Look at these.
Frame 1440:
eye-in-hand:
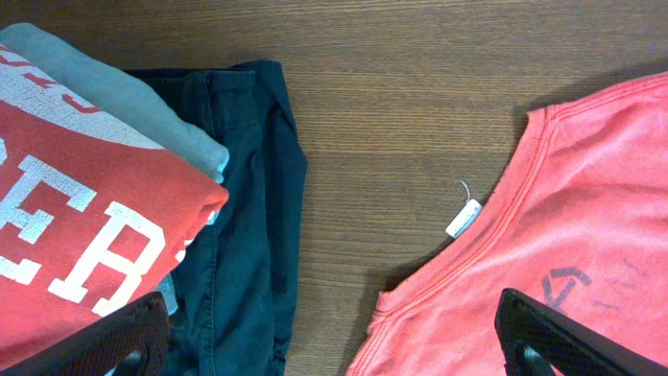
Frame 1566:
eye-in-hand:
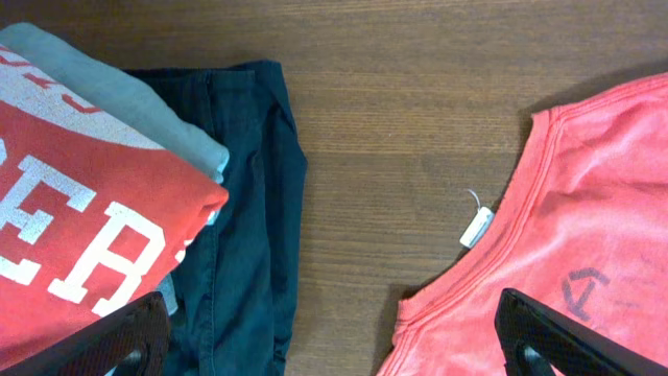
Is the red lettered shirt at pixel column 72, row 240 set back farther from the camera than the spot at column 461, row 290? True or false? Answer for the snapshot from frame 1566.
false
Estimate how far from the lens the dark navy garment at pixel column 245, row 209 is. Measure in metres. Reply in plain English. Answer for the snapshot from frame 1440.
Along the camera's viewing axis, the dark navy garment at pixel column 245, row 209 is 0.233 m out.
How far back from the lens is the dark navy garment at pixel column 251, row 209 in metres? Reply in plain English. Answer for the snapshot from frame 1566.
The camera is separated from the dark navy garment at pixel column 251, row 209 by 0.234 m.
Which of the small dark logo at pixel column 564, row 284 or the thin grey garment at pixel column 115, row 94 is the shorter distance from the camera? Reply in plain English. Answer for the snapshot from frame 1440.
The nearer to the camera, of the small dark logo at pixel column 564, row 284 and the thin grey garment at pixel column 115, row 94, is the thin grey garment.
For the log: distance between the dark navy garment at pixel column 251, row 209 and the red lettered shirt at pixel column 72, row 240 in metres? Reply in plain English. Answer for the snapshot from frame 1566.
Going straight from the dark navy garment at pixel column 251, row 209 to the red lettered shirt at pixel column 72, row 240 covers 0.101 m.
